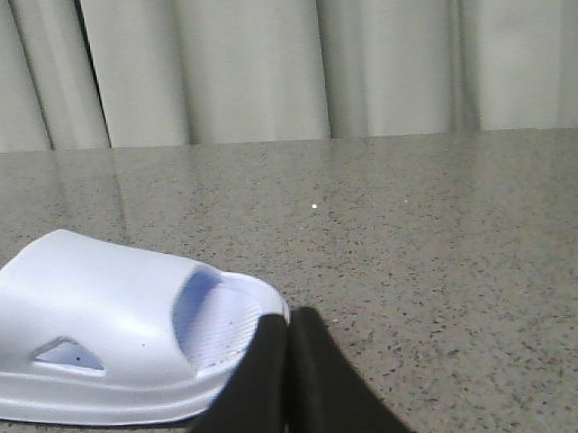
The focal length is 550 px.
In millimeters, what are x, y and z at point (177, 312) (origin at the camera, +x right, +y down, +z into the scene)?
(-50, 42, 247)

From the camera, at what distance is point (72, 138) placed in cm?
67.2

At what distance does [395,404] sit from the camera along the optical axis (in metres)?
0.233

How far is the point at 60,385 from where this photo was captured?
0.753ft

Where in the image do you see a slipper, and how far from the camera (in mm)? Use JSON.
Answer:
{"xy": [96, 332], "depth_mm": 228}

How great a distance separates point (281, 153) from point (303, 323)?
48.9cm

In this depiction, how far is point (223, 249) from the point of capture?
383 mm

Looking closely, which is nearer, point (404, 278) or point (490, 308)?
point (490, 308)

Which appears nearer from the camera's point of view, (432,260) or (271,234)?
(432,260)

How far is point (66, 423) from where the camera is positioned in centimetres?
23.4

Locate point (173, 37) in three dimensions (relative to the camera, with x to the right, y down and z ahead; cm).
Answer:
(-12.9, -20.0, 61.2)

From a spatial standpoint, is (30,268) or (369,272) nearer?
(30,268)

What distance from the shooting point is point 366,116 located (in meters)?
0.624

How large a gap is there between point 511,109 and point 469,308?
37.2 centimetres

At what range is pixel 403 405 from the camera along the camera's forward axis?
0.232 meters

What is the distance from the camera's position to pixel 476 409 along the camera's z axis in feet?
0.743

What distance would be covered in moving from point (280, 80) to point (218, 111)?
0.280 feet

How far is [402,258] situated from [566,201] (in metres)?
0.154
